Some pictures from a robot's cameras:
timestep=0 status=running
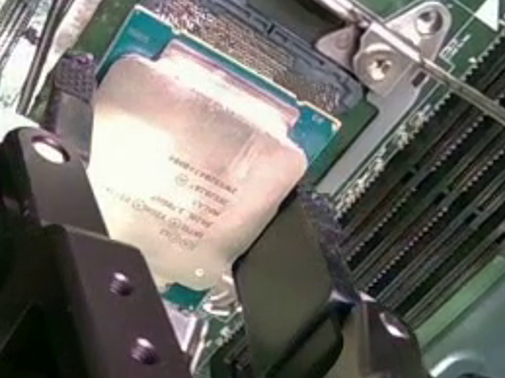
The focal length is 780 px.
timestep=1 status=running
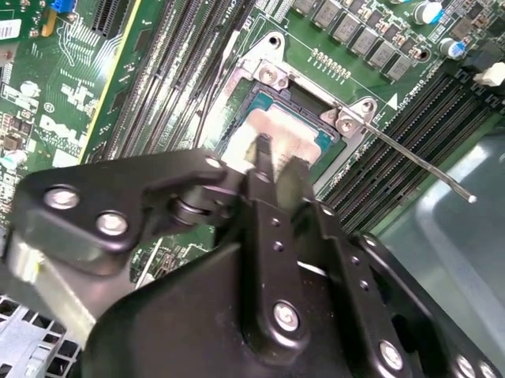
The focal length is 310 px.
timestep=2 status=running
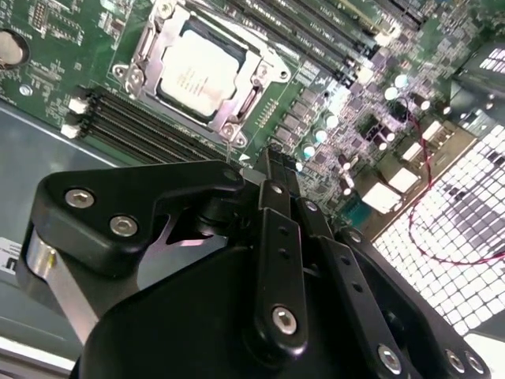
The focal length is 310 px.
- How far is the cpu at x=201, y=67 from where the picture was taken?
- The depth is 19.7 cm.
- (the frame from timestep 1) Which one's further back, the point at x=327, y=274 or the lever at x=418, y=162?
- the lever at x=418, y=162
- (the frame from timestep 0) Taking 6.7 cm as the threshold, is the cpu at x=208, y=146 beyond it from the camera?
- yes
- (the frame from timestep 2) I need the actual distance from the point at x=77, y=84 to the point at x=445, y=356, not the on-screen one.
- Roughly 24.3 cm in a straight line.
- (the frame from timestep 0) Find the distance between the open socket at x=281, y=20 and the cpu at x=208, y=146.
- It comes to 3.9 cm.
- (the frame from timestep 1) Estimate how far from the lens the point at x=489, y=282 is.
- The camera is 13.1 cm from the point at x=489, y=282.
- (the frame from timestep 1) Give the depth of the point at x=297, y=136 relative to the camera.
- Its depth is about 15.8 cm.
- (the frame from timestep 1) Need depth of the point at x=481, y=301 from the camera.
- I'd estimate 13.0 cm.
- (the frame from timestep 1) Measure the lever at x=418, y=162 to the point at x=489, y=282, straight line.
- Estimated: 6.5 cm.
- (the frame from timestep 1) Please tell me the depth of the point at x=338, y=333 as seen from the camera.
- Roughly 7.4 cm from the viewpoint.
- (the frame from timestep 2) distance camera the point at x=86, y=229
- Looks like 6.6 cm.
